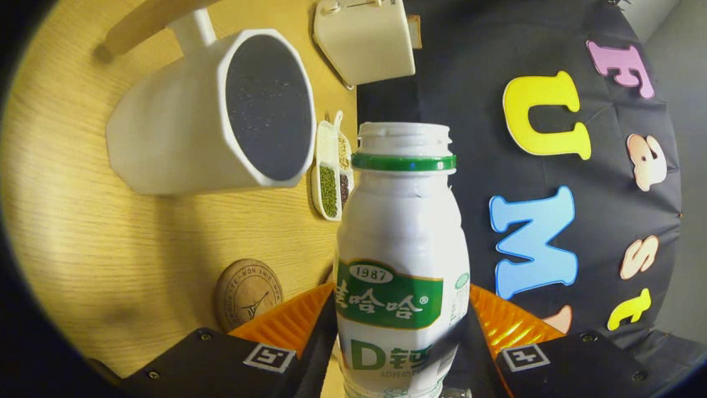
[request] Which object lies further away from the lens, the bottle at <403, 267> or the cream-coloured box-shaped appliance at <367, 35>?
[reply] The cream-coloured box-shaped appliance
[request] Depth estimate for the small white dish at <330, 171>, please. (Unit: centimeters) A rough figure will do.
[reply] 39 cm
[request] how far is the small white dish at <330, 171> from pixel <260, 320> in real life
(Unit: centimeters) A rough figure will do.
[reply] 31 cm
